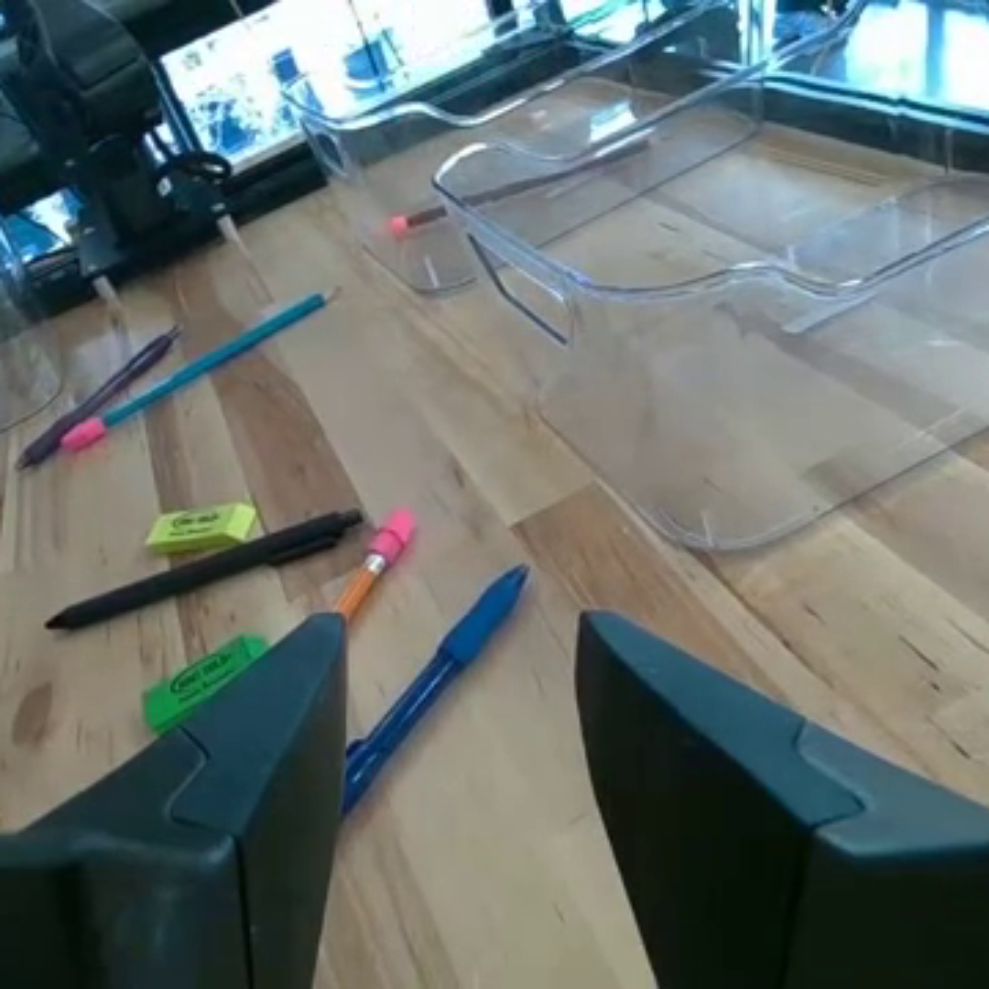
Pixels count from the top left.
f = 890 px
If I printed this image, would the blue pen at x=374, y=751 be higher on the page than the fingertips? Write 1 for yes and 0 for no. 0.
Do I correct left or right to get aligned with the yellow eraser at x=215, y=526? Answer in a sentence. The side of the gripper that the yellow eraser at x=215, y=526 is on is the left.
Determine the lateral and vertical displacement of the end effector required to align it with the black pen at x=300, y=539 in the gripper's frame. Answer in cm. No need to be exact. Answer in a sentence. In gripper coordinates, pointing the fingers straight at the black pen at x=300, y=539 calls for a shift of 5cm left and 9cm down.
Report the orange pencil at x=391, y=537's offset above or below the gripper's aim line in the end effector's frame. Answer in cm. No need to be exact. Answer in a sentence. In the gripper's frame, the vertical correction needed to align with the orange pencil at x=391, y=537 is 8cm down.
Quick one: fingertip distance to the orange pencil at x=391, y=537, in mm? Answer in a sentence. From the fingertips, the distance to the orange pencil at x=391, y=537 comes to 236mm.
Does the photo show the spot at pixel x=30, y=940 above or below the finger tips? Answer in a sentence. In the photo, the spot at pixel x=30, y=940 is below the finger tips.
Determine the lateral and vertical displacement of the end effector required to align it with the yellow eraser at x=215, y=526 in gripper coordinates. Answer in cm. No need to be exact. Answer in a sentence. The in-plane displacement from the gripper axis to the yellow eraser at x=215, y=526 amounts to 9cm left and 9cm down.
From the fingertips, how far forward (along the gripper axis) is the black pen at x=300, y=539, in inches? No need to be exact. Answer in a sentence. The axial distance from the jaws to the black pen at x=300, y=539 is 9in.
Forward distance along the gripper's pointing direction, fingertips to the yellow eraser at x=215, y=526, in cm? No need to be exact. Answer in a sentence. Moving straight along its axis, the tool tip reaches the level of the yellow eraser at x=215, y=526 after 27cm.
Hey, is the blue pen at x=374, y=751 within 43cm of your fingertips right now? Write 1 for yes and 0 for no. 1
